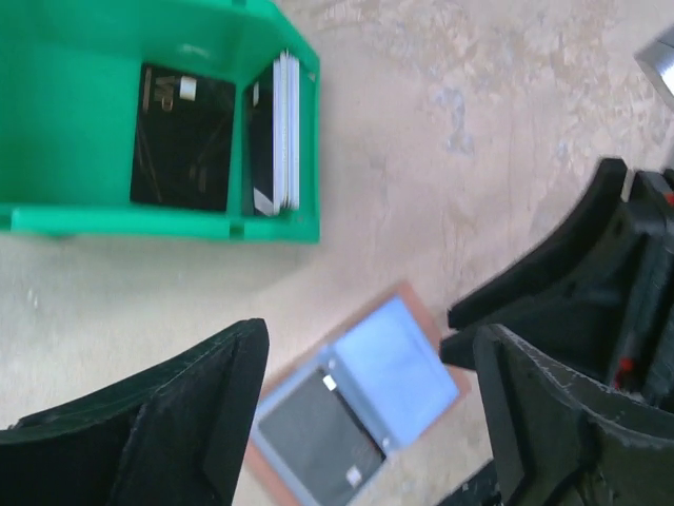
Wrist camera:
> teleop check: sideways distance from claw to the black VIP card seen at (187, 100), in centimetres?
11.9 cm left
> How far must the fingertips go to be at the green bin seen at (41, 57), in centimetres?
25.1 cm
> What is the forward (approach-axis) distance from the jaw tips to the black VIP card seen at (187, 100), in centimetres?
17.6 cm
